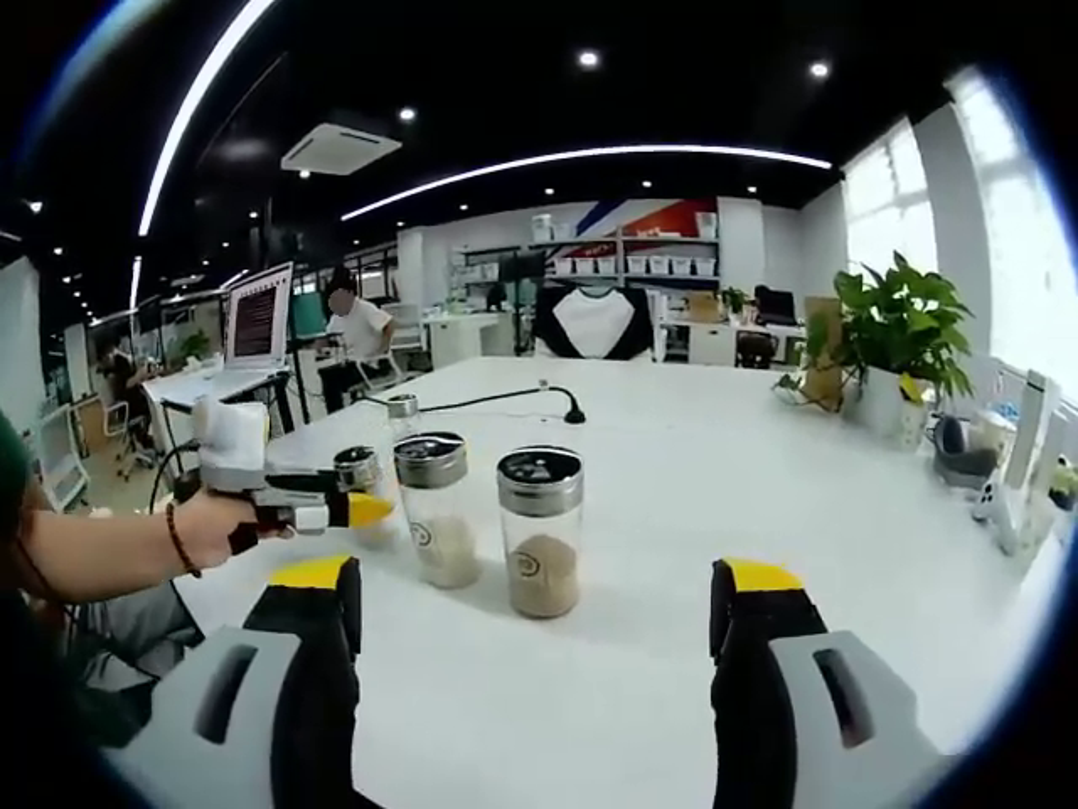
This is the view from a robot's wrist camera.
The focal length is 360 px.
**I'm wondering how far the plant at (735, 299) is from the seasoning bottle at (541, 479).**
3.18 m.

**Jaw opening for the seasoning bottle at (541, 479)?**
0.05 m.

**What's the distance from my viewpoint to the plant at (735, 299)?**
2.68 m.

